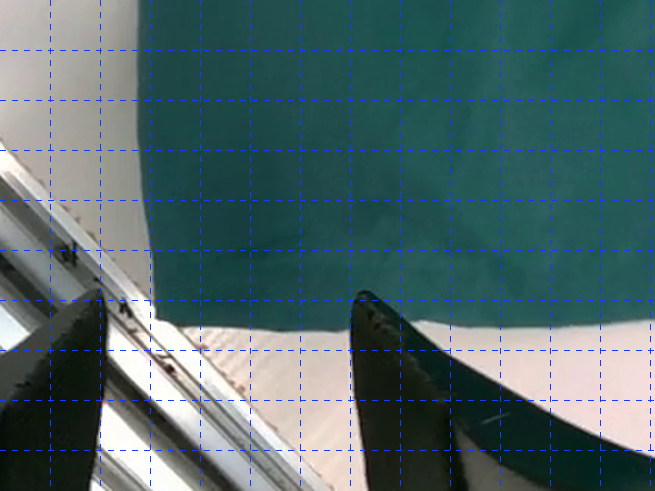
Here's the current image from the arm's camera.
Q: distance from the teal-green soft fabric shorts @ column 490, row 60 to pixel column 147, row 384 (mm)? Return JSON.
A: {"estimate_mm": 150}
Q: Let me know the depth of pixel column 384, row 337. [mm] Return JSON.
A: {"estimate_mm": 127}
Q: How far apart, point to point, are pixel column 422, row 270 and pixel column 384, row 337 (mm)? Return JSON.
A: {"estimate_mm": 122}
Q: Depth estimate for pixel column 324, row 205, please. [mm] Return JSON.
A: {"estimate_mm": 234}
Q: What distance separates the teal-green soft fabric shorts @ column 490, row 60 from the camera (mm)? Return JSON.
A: {"estimate_mm": 250}
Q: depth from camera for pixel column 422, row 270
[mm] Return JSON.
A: {"estimate_mm": 247}
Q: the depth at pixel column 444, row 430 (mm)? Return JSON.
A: {"estimate_mm": 92}
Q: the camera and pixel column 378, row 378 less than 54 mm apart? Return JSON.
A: {"estimate": false}
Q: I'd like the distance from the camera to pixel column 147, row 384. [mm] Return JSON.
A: {"estimate_mm": 228}
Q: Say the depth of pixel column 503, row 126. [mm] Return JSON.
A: {"estimate_mm": 253}
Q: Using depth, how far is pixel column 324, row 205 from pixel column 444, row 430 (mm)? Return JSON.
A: {"estimate_mm": 147}
